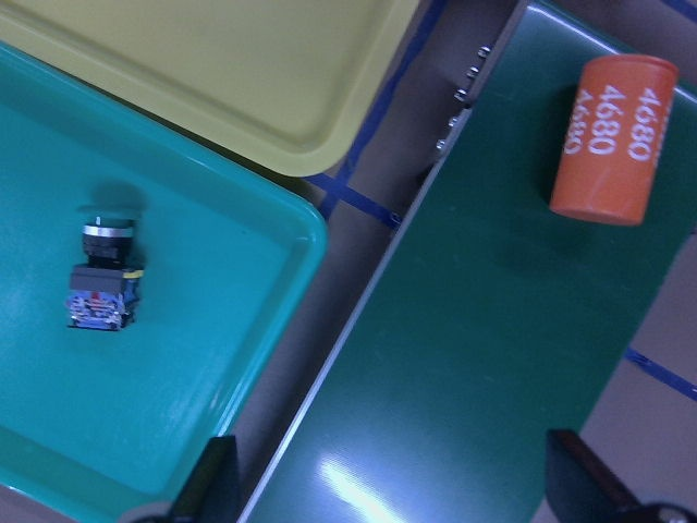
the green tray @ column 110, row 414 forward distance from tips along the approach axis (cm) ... 18
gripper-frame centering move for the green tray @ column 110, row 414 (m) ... left by 0.18; down by 0.07
